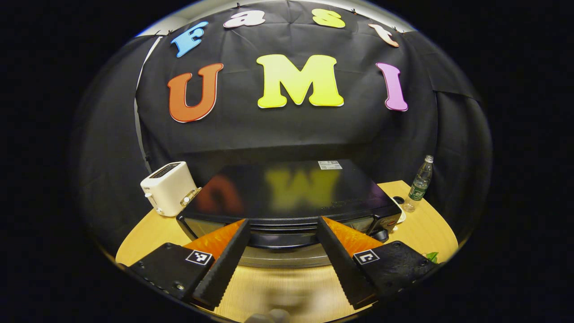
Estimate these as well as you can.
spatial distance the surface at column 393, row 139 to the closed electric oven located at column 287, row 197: 24.5 inches
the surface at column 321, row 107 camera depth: 18.7 inches
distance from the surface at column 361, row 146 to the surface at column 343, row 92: 10.3 inches
